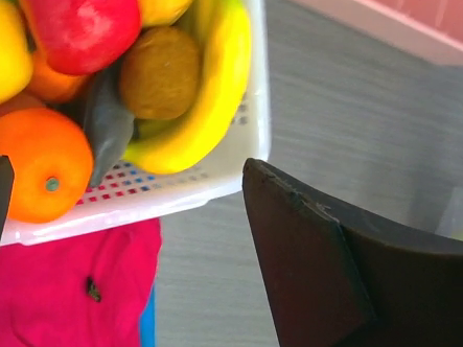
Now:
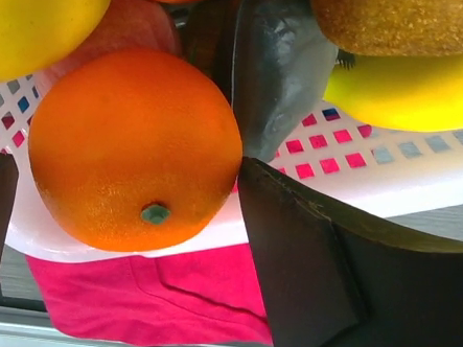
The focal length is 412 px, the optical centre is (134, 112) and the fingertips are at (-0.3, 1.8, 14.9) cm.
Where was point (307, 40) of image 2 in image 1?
[119, 114]
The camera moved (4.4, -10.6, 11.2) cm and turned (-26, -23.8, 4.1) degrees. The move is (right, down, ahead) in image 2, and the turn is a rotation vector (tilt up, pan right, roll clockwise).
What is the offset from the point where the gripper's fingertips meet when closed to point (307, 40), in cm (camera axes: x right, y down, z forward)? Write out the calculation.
In image 1: (119, 114)
Lens distortion: small
Without the rotation = (119, 114) rotated by (26, 23.8, -4.1) degrees = (303, -104)
Shift in y = -104 − 40 = -144 px
Pixels from centre = -104 − 112 = -216 px
Depth = (focal length × move down − pixels from centre × move ahead) ÷ shift = (412 × (-10.6) − (-216) × 11.2) ÷ (-144) = (-4367.2 − (-2419.2)) ÷ (-144) = -1948 ÷ (-144) = 13.5 cm
Right of the camera = (x − centre x) × depth ÷ focal length = (307 − 134) × 13.5 ÷ 412 = 5.7 cm
Down from the camera = (y − centre y) × depth ÷ focal length = (40 − 112) × 13.5 ÷ 412 = -2.4 cm
Offset = (right, down, depth) − fingertips = (5.7, -2.4, 13.5) − (-0.3, 1.8, 14.9) = (6.0, -4.2, -1.4) cm
If I closed now, would that point be between the fingertips? no
